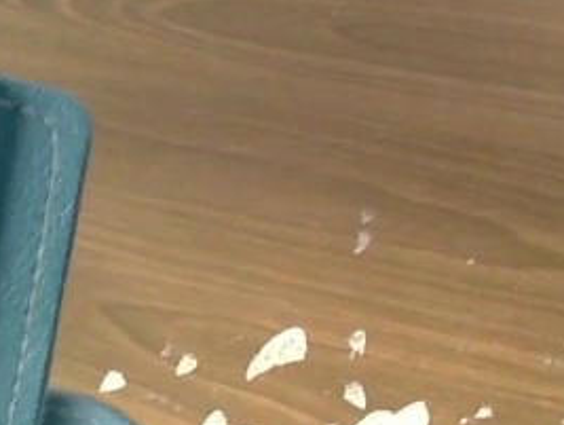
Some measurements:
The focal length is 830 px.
Operator: Which would the camera see as farther away: the surface at x=222, y=144 or the surface at x=39, y=368?
Robot: surface at x=222, y=144
Operator: Estimate depth: the surface at x=49, y=77. In cm, please. No need to be exact.
Robot: 43
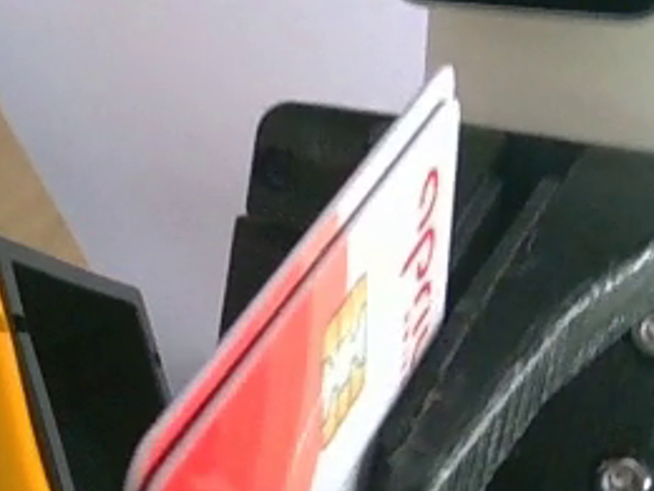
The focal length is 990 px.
Operator: Which would the camera see as farther away: the surface at x=187, y=242 or the surface at x=589, y=436?
Robot: surface at x=187, y=242
Operator: Estimate depth: the surface at x=466, y=36. In cm, please. No need to be exact.
Robot: 16
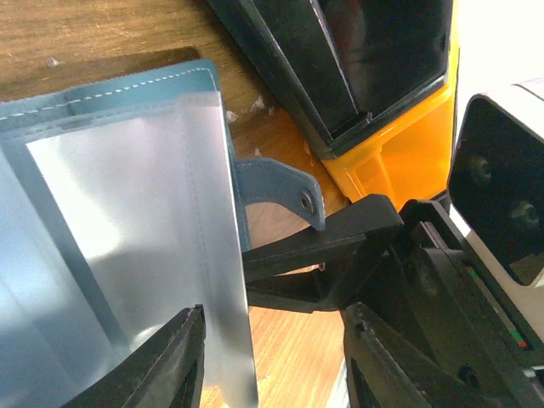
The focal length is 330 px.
Operator: Which would the camera see as farther away: the surface at x=438, y=318 or the surface at x=105, y=183?
Robot: surface at x=438, y=318
Operator: Estimate depth: the surface at x=110, y=199. In cm, please. No need to be exact.
Robot: 9
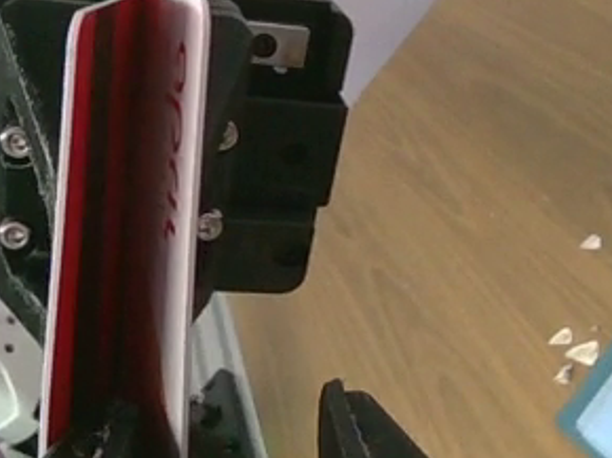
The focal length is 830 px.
Operator: Which would the camera see as farther away: the surface at x=100, y=26 or the surface at x=530, y=17?
Robot: surface at x=530, y=17
Operator: Estimate depth: the surface at x=32, y=229. In cm, please. No need to be exact.
Robot: 16
